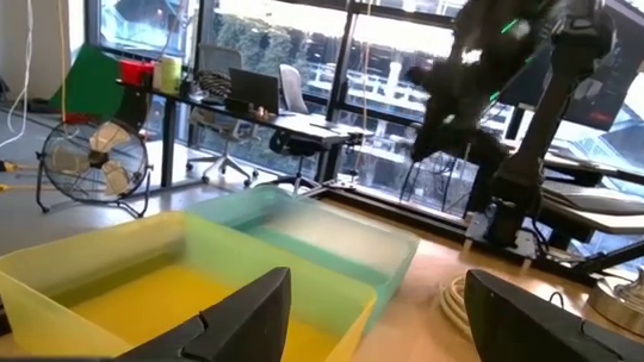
* **required lateral move for the yellow bin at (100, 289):** left
* **forward distance from fingertips along the approach axis to the yellow bin (cm):** 23.0
* **Up or down in image to aim the jaws at the yellow bin:** down
